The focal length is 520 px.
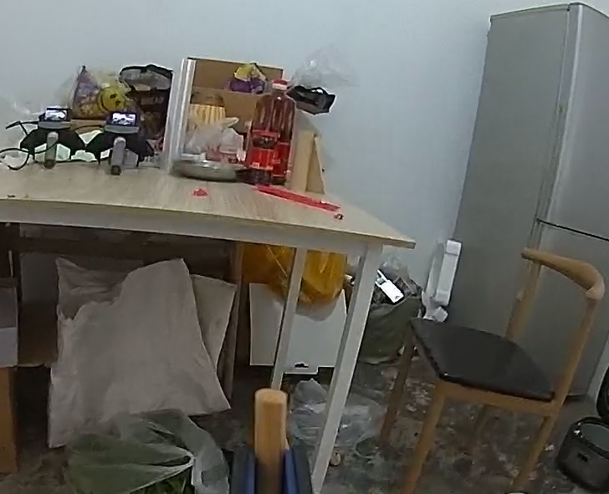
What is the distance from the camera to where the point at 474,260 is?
218.0cm

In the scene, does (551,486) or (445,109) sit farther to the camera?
(445,109)

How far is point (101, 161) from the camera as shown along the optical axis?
130.5cm

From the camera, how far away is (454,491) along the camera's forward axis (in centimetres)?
131.4

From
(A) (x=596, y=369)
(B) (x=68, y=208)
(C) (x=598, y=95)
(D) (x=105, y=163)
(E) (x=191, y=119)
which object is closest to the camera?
(B) (x=68, y=208)

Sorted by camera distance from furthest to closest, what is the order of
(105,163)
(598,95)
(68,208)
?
1. (598,95)
2. (105,163)
3. (68,208)

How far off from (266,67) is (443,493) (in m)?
1.685

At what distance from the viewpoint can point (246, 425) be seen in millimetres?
1470

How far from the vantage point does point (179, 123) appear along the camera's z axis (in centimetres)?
129.1

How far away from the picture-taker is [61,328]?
1.130 m

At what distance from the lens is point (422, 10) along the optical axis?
2109 millimetres

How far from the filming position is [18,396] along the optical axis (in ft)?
4.050

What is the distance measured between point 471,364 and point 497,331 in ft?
2.761

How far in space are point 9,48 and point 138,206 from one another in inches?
61.55

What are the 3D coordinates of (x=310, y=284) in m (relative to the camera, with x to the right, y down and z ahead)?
(0.022, 0.131, 1.800)

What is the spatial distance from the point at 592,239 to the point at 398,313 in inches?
34.11

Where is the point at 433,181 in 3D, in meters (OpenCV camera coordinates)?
(0.589, -0.310, 2.301)

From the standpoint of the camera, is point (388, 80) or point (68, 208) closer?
point (68, 208)

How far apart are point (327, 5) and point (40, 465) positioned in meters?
1.988

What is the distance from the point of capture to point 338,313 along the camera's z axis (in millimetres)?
1863

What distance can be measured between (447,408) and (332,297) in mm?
611

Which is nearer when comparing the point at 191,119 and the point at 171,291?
the point at 171,291

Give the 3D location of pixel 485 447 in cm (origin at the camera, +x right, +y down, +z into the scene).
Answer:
(63.2, 65.6, 158.2)
